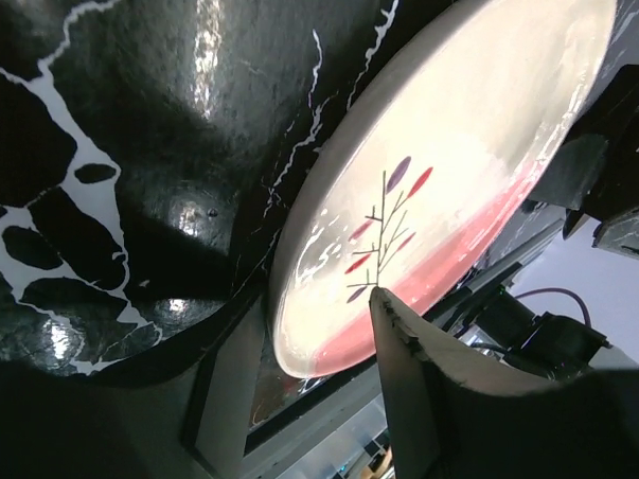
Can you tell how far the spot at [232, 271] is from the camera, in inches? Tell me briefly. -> The z-distance from the camera to the spot at [232, 271] is 5.2 in.
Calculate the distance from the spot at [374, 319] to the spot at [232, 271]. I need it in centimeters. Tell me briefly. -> The distance separating the spot at [374, 319] and the spot at [232, 271] is roughly 5.0 cm.
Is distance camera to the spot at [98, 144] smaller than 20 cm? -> Yes.
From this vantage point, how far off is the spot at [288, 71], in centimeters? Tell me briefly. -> Along the camera's viewing axis, the spot at [288, 71] is 9.6 cm out.
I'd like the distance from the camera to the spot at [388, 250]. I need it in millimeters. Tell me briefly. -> Looking through the camera, the spot at [388, 250] is about 194 mm away.
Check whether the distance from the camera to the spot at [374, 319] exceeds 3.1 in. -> Yes.
